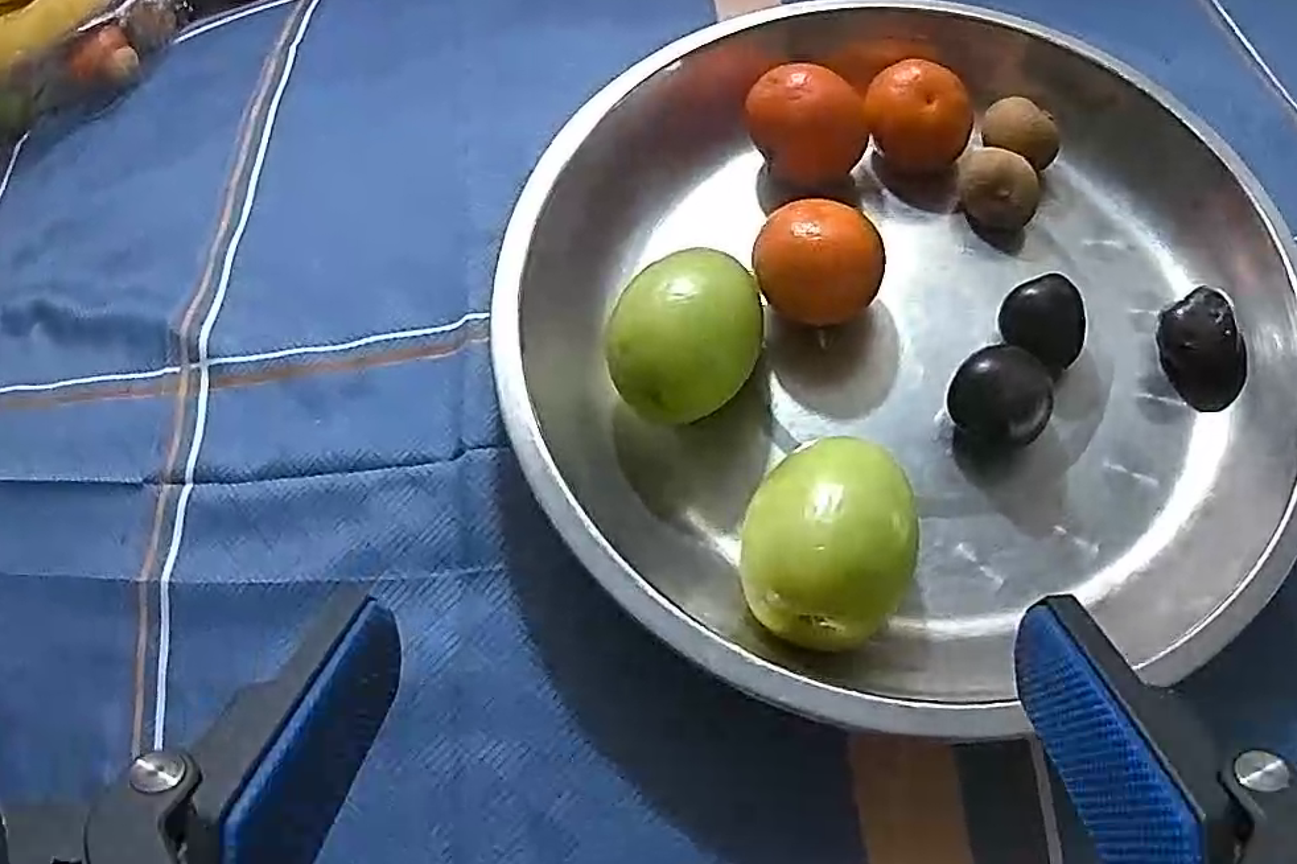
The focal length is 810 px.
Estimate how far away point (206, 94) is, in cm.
31.6
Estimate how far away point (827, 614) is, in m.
0.160
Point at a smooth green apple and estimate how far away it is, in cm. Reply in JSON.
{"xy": [834, 518], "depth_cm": 16.5}
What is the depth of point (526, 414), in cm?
18.7
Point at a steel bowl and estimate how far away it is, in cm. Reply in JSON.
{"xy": [1164, 511], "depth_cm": 19.2}
